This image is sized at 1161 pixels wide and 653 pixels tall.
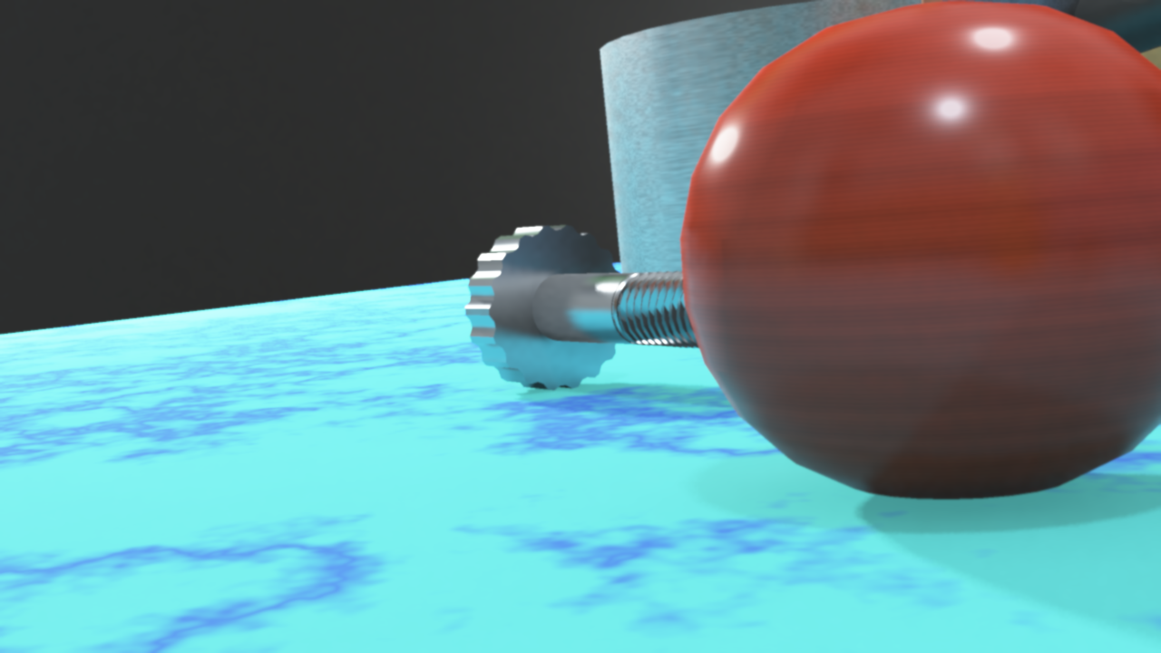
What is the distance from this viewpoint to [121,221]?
3.61 m

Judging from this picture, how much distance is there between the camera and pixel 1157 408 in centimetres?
16.4

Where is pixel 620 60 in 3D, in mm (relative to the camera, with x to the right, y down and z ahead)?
(13, -84, 451)

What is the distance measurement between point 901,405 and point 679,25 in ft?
0.92

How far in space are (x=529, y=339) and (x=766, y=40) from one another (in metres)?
0.13

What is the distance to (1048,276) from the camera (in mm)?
151

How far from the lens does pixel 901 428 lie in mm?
161

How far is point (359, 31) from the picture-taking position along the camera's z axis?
3355mm

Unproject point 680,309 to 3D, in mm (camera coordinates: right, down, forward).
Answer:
(20, -3, 283)

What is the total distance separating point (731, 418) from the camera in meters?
0.27

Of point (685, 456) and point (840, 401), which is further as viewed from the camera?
point (685, 456)

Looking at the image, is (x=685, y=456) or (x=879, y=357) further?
(x=685, y=456)

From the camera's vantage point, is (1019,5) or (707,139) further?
(707,139)

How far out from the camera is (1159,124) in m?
0.16

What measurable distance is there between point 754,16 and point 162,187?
3348 mm

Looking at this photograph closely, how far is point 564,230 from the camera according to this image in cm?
33.3

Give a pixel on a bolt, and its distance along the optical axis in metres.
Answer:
(567, 307), 0.316 metres

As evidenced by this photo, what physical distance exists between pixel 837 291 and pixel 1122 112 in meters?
0.04
